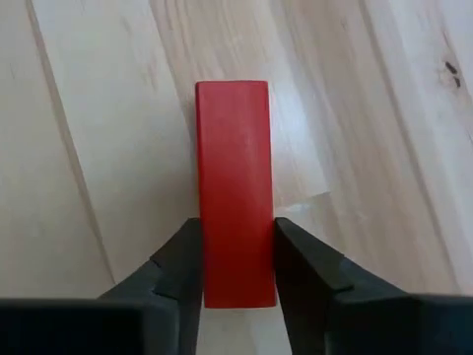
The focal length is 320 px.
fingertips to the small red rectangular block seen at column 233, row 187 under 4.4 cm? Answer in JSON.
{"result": true}
